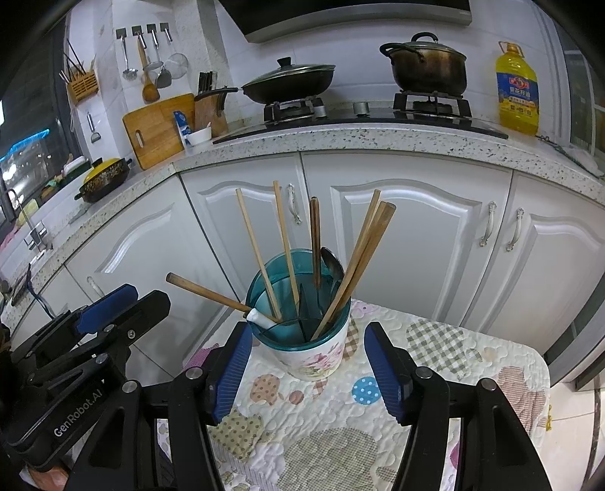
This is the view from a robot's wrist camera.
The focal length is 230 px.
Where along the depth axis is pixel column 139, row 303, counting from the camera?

4.3 in.

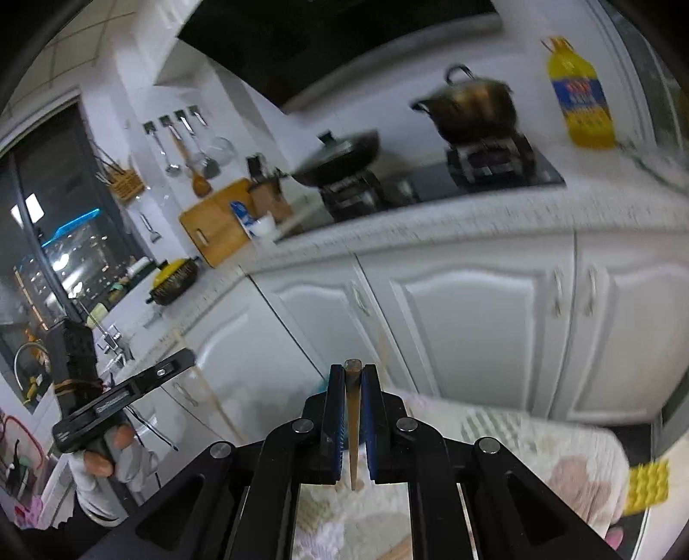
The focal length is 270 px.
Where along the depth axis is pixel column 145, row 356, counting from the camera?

22.1 in.

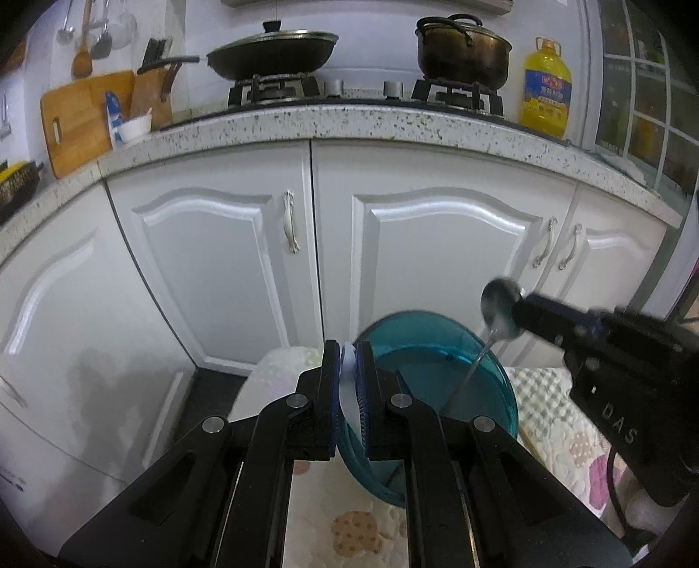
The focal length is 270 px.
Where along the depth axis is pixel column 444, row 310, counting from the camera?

20.2 in.

